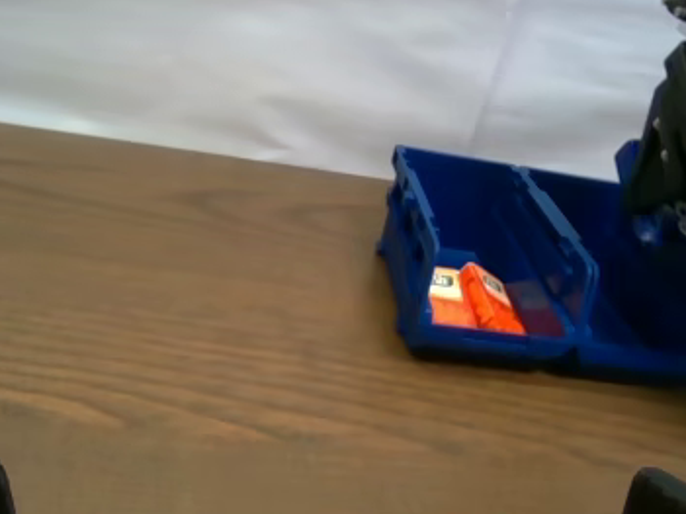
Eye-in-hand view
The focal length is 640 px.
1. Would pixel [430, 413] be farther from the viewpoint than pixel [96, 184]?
no
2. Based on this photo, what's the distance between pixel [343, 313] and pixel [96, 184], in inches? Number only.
9.4
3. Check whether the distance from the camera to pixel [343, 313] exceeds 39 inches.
no
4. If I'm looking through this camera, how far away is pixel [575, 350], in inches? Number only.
15.6
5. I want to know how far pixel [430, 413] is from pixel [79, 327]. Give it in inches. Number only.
8.3
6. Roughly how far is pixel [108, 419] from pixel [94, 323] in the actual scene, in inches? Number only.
3.1
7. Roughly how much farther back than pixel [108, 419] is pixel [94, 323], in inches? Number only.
2.3
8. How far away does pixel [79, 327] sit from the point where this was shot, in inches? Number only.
14.2
